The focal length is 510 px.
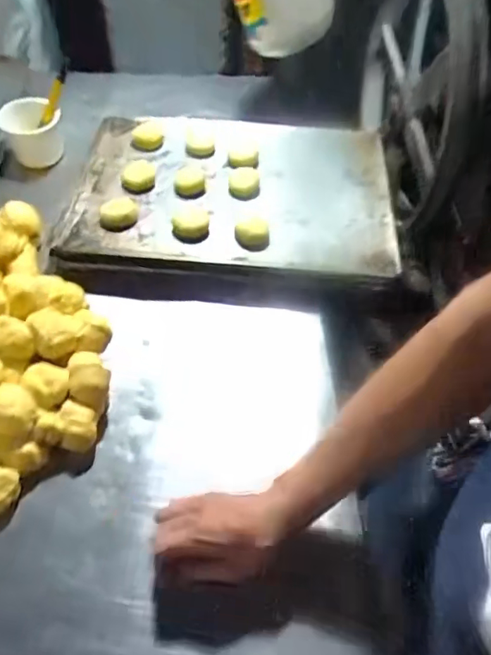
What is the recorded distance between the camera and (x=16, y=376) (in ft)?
1.848

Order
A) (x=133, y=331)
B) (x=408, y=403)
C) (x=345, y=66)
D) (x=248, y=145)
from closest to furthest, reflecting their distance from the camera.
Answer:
(x=408, y=403)
(x=133, y=331)
(x=248, y=145)
(x=345, y=66)

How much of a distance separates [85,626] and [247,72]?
1.060 m

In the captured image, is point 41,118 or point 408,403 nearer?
point 408,403

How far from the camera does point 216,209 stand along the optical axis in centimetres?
74.7

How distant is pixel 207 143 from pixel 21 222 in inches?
12.20

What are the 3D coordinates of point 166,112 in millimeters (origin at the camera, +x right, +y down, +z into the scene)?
(-168, -459, 1094)

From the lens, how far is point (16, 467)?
1.710 feet

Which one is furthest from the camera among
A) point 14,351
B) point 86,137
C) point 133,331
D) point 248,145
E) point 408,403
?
point 86,137

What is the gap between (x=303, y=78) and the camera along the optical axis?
107.1cm

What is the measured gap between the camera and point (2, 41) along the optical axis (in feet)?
3.497

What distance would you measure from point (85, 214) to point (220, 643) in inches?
22.05

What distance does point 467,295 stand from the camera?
0.397m

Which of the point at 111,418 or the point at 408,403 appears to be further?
the point at 111,418

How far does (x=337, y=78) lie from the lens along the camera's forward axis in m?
1.117

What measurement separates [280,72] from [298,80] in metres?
0.045

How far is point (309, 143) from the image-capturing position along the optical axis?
81.8cm

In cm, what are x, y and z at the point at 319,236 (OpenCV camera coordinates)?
(10.5, -12.9, 72.2)

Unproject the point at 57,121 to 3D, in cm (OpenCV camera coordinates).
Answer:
(-30.6, -33.7, 84.1)

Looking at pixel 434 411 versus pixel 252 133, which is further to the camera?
pixel 252 133

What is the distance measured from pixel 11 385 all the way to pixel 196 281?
0.889 ft

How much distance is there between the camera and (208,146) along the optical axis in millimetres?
817

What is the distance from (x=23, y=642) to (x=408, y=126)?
3.107ft
